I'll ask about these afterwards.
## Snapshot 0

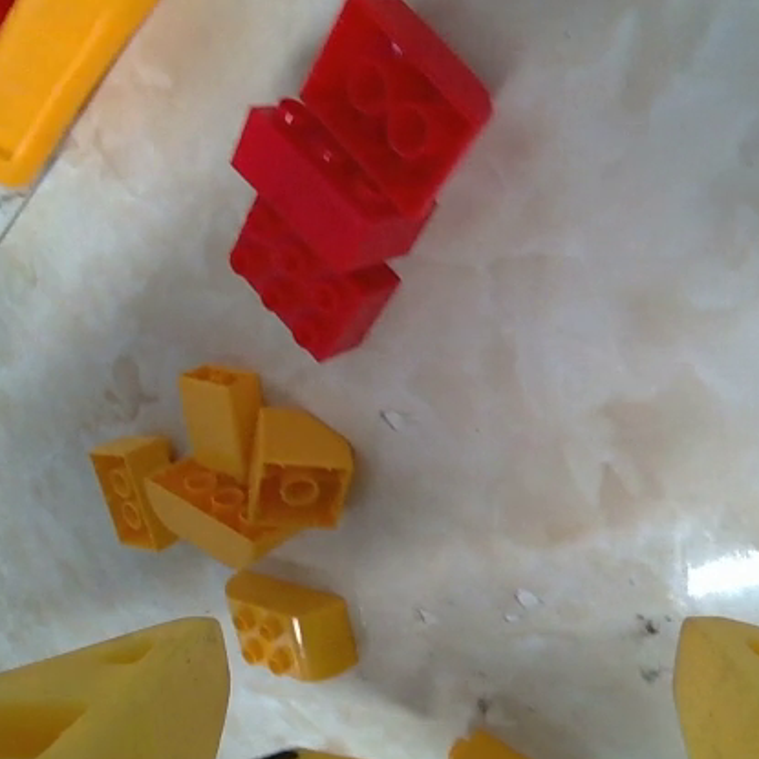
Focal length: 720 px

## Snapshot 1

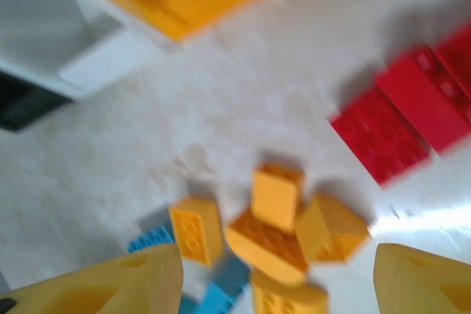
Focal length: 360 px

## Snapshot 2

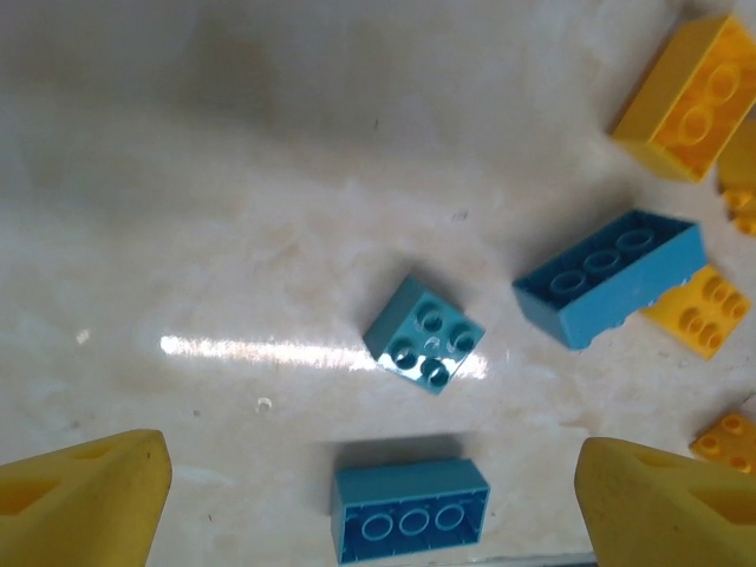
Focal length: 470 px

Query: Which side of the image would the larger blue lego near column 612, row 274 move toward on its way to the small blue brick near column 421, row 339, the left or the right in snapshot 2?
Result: Left.
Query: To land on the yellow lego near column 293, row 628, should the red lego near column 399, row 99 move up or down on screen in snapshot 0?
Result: Down.
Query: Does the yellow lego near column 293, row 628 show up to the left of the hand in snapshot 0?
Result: Yes.
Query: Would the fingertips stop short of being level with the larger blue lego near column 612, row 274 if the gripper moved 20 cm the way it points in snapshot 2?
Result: No.
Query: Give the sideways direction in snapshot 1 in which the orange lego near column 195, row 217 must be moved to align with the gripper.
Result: Right.
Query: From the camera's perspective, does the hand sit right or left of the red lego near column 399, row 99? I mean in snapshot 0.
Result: Right.
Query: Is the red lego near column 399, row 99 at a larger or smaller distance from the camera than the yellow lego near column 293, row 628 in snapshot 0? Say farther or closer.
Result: Closer.
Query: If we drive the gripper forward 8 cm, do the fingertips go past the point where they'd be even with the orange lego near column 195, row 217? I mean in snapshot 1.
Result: No.
